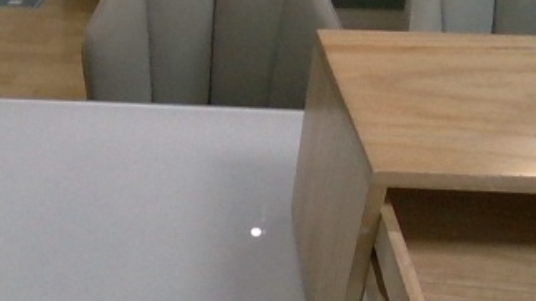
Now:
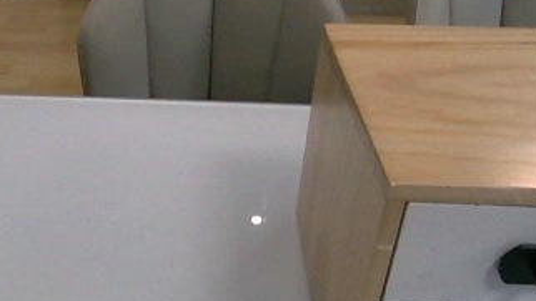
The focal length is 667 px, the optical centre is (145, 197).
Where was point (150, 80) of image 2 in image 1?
[152, 88]
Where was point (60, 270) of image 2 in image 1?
[66, 261]
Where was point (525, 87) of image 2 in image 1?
[502, 87]
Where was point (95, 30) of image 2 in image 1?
[99, 39]
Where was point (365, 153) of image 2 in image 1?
[352, 146]
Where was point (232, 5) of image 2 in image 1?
[231, 15]
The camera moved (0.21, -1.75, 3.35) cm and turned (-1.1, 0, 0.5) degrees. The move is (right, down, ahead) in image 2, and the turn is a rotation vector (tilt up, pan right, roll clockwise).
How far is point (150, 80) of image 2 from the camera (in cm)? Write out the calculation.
Match in image 1: (152, 88)
Lens distortion: small
Without the rotation = (152, 88) rotated by (1.1, 0, -0.5) degrees = (151, 75)
Parallax in y = 75 - 80 = -5 px, too small to triangulate
Estimated depth: about 121.5 cm
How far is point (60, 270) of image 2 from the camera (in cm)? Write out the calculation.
Match in image 1: (66, 261)
Lens distortion: small
Without the rotation = (66, 261) rotated by (1.1, 0, -0.5) degrees = (67, 249)
Parallax in y = 249 - 270 = -21 px
Pixels from centre = 249 - 197 = 52 px
Depth = (focal length * move down - pixels from centre * move ahead) / parallax = (667 * (-1.75) - 52 * 3.35) / (-21) = (-1167.25 - 174.2) / (-21) = -1341.45 / (-21) = 63.9 cm
